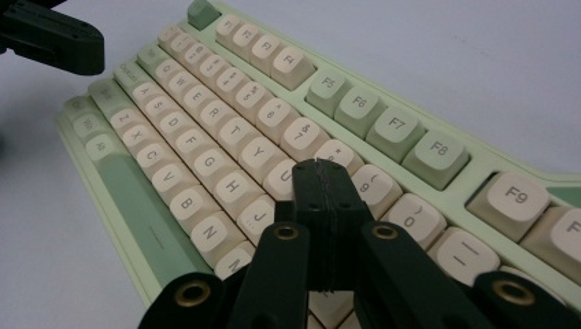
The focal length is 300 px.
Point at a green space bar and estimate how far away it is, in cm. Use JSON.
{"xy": [171, 257], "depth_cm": 11.9}
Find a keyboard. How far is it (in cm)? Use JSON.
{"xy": [188, 132], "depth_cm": 15.1}
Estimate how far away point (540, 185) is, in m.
0.10
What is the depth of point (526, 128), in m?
0.15
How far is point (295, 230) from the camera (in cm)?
6.9
